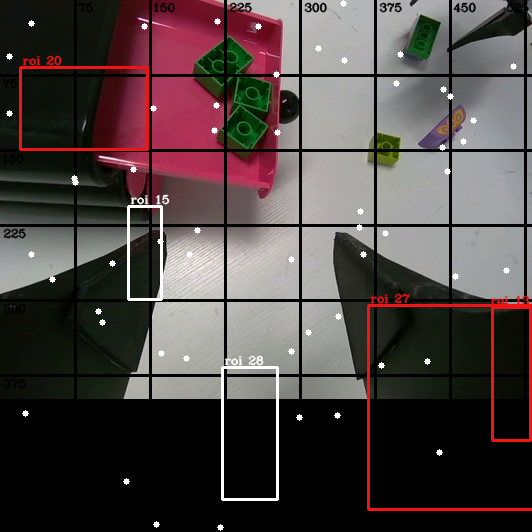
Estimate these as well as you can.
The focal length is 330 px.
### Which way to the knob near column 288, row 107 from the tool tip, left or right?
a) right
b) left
a) right

